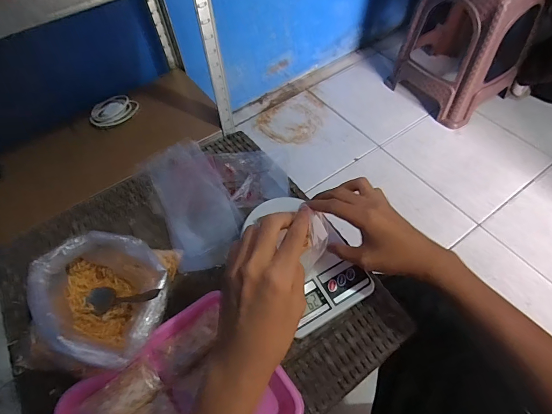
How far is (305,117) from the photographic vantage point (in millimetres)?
1268

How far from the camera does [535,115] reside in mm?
1227

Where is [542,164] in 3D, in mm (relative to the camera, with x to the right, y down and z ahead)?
(841, -135, 1097)

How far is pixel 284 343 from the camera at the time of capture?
0.28m

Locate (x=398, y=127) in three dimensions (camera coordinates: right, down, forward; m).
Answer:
(0.421, -0.272, 1.191)

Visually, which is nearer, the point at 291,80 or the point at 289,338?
the point at 289,338

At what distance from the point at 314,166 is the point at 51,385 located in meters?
0.89

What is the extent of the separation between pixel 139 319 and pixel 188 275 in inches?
3.81

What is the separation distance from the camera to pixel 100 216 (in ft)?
1.79

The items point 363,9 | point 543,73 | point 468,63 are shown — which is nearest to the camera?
point 468,63

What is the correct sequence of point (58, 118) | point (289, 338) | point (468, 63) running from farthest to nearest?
1. point (468, 63)
2. point (58, 118)
3. point (289, 338)

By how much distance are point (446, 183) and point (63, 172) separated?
1.05 metres

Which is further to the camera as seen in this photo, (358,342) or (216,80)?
(216,80)

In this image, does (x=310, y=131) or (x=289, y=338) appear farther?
(x=310, y=131)

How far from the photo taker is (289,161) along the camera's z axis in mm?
1142

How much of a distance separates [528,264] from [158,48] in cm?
116.9

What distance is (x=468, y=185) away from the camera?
1.07 meters

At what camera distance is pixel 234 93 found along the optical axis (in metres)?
1.24

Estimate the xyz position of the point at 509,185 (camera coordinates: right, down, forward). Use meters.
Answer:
(0.719, -0.067, 1.073)

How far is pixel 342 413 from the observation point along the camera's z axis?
0.77 meters

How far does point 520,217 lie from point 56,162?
1238mm

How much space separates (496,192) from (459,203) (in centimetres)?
13.2

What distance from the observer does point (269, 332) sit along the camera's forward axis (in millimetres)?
271
